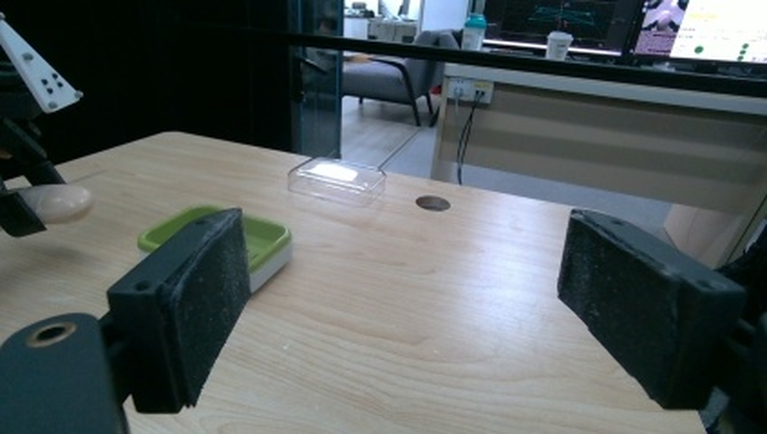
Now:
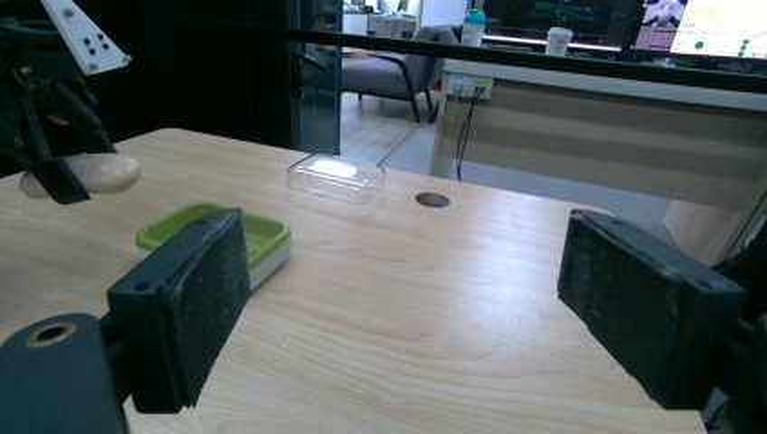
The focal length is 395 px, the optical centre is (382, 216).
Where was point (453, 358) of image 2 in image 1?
[453, 362]
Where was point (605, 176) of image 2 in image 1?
[605, 179]
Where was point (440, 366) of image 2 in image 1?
[440, 369]
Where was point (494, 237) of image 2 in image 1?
[495, 241]
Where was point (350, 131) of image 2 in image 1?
[350, 134]
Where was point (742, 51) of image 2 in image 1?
[742, 55]
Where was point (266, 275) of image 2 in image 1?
[267, 278]
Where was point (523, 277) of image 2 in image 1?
[524, 280]
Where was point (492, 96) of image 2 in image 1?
[493, 100]
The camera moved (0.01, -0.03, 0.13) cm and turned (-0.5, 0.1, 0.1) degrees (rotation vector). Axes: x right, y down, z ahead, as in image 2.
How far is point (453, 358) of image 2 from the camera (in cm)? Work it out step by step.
In image 1: (453, 362)
Lens distortion: small
Without the rotation = (453, 362) rotated by (0.5, -0.1, -0.1) degrees = (452, 358)
Parallax in x = 452 − 453 = -1 px, too small to triangulate
Depth by eye ≈ 30.2 cm
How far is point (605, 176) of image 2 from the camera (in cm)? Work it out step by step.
In image 1: (605, 179)
Lens distortion: small
Without the rotation = (605, 179) rotated by (0.5, -0.1, -0.1) degrees = (604, 175)
Parallax in x = 604 − 605 = -1 px, too small to triangulate
Depth by eye ≈ 139.0 cm
